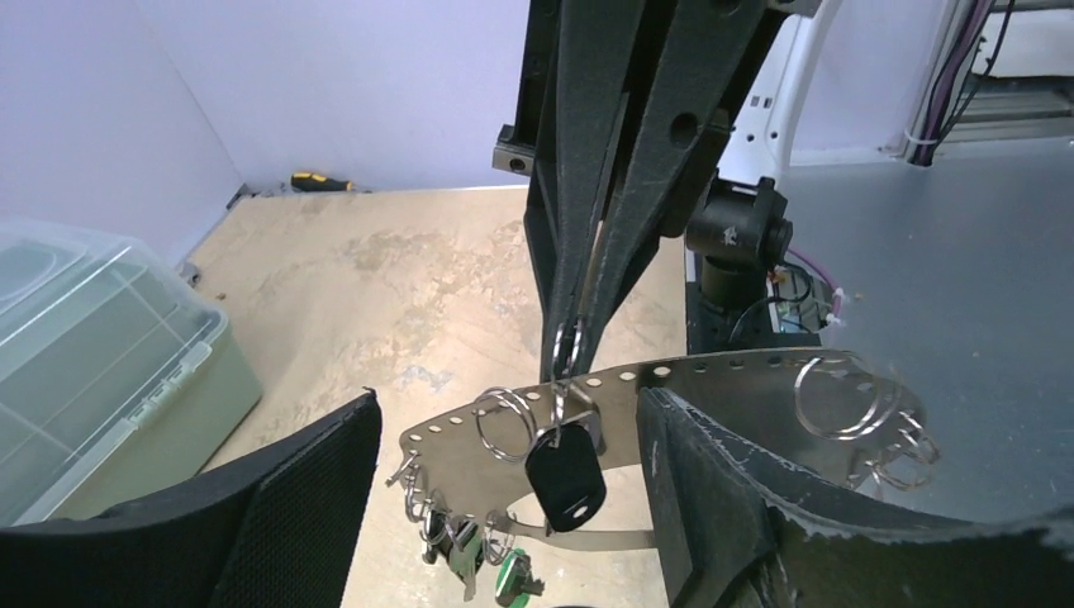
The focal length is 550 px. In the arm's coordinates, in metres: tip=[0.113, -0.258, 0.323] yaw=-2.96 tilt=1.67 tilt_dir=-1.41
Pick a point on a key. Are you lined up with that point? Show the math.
Key: at (565, 475)
Spot straight below the gripper: (527, 433)
Gap right in the picture ≈ 0.010 m
Gap up in the picture ≈ -0.012 m
Picture right, in the arm's axes = (cos(yaw), sin(yaw)) = (cos(-2.96), sin(-2.96)) = (-0.984, -0.181)
Picture up, in the arm's axes = (-sin(yaw), cos(yaw)) = (0.181, -0.984)
Move = gap right × picture right + gap up × picture up = 0.010 × (-0.984, -0.181) + (-0.012) × (0.181, -0.984) = (-0.012, 0.010) m
New position = tip + move = (0.113, -0.258) + (-0.012, 0.010) = (0.101, -0.248) m
Distance to move = √((-0.012)² + 0.010²) = 0.016 m
Lined up (within 0.02 m)? 0.016 < 0.02, so yes
